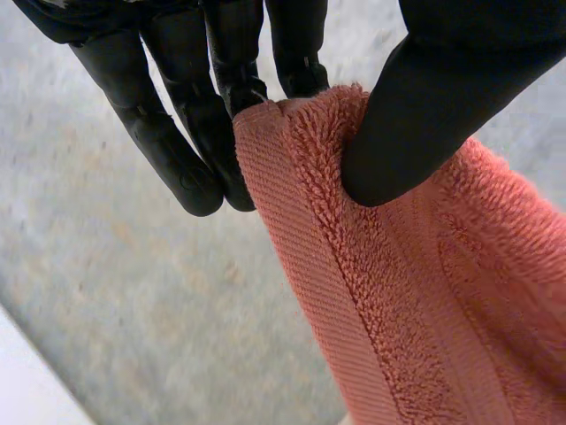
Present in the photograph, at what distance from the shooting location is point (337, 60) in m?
0.72

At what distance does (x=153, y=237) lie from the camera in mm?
616

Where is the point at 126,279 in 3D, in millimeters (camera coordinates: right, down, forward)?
(-274, 111, 599)

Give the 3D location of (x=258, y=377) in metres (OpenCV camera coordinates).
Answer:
(-0.043, 0.277, 0.591)

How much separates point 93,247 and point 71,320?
0.13m

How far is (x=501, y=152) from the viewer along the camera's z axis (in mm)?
716

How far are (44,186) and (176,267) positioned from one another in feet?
0.91

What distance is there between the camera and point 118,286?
59.6 cm

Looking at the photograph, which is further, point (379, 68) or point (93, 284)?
point (379, 68)

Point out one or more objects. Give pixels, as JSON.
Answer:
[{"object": "towel", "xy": [397, 292]}]

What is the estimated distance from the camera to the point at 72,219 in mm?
610

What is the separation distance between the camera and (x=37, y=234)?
601mm

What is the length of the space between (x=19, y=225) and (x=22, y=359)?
8.82 inches

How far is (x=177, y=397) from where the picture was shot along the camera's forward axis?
1.880 feet

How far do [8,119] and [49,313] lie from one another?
362mm

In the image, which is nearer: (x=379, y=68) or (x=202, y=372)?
(x=202, y=372)

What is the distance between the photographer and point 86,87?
25.68 inches

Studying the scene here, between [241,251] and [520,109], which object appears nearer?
[241,251]
